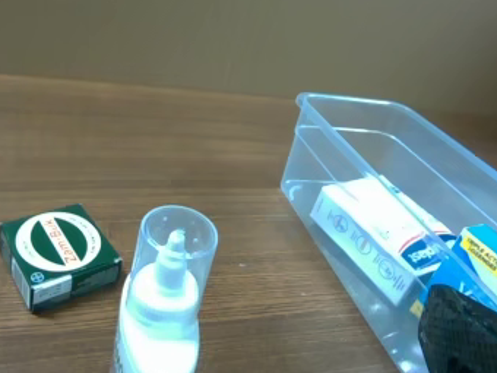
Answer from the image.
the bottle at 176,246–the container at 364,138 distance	0.363 meters.
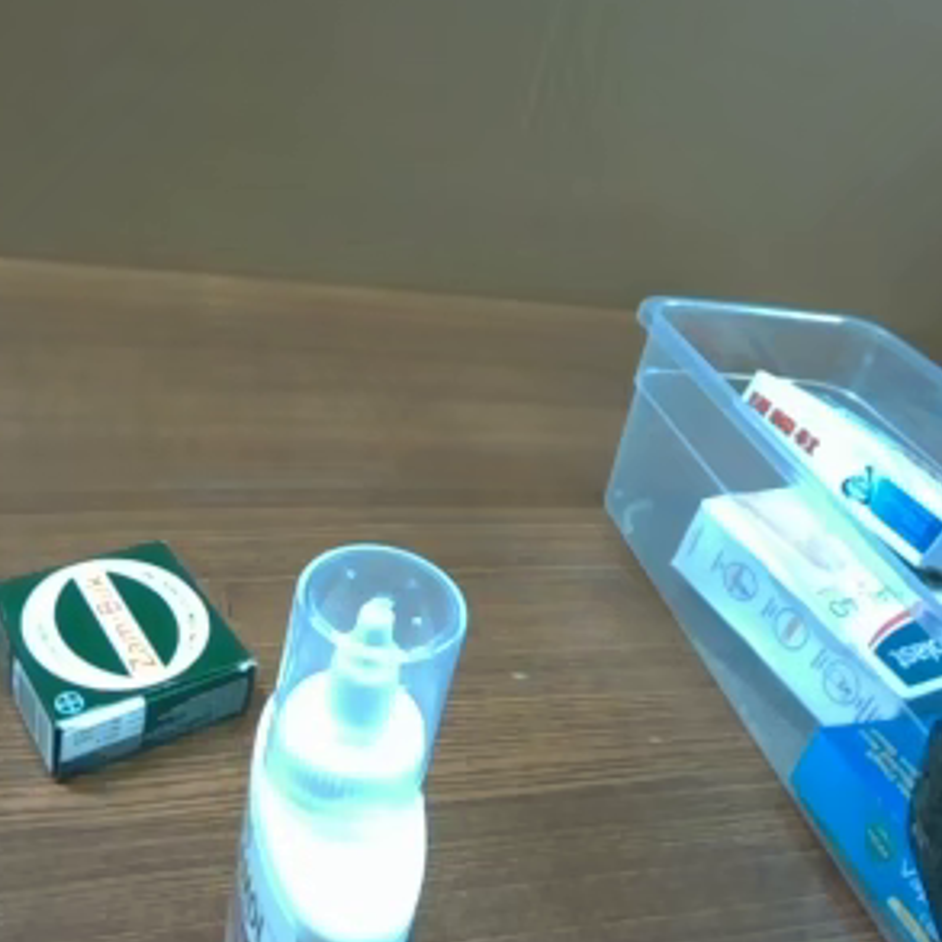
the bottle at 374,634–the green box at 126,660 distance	0.159 meters.
